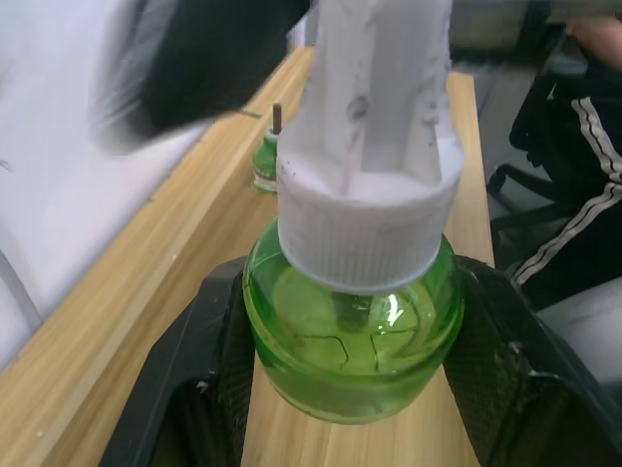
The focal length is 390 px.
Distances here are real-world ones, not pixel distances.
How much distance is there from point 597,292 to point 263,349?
36.3 centimetres

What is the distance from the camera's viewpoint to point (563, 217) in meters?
0.904

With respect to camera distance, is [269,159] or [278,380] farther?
[269,159]

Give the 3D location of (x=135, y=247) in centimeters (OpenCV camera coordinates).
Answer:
(-12.5, 1.0, 27.8)

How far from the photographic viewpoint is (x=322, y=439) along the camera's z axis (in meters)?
0.193

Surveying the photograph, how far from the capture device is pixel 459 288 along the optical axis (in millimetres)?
72

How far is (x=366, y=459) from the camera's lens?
188 millimetres

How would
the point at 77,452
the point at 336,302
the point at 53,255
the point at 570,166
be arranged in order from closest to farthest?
the point at 336,302
the point at 77,452
the point at 53,255
the point at 570,166

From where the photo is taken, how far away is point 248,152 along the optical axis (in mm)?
368

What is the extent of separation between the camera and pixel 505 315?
0.215 ft

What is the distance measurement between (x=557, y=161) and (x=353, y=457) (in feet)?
2.997

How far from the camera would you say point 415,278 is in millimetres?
63

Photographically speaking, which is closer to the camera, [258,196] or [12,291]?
[12,291]

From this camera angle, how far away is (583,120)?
819 mm

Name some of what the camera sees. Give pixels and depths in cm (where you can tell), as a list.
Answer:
- old bottle (268, 162): 31.7 cm
- white pointed cap (376, 135)
- new bottle (353, 324): 6.5 cm

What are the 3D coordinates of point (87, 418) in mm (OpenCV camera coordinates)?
(-113, 93, 196)

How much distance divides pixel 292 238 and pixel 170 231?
0.819ft

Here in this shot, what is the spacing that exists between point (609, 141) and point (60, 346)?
3.243 feet
